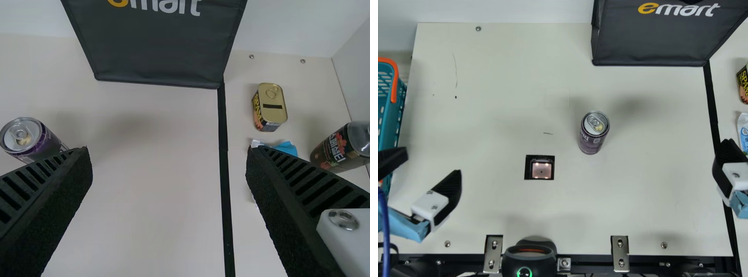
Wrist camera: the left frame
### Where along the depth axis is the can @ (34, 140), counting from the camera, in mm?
Measured from the camera, the can @ (34, 140) is 298 mm away.

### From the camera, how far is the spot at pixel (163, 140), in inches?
The estimated depth of the spot at pixel (163, 140) from the camera is 18.6 in.

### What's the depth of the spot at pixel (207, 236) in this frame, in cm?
The z-distance from the camera to the spot at pixel (207, 236) is 40.1 cm.

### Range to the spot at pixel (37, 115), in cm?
Relative to the camera, the spot at pixel (37, 115) sits at a depth of 47.5 cm.

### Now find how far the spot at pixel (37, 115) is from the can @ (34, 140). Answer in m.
As the crow flies, the can @ (34, 140) to the spot at pixel (37, 115) is 0.216 m.

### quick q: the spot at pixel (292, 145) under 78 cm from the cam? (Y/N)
Y

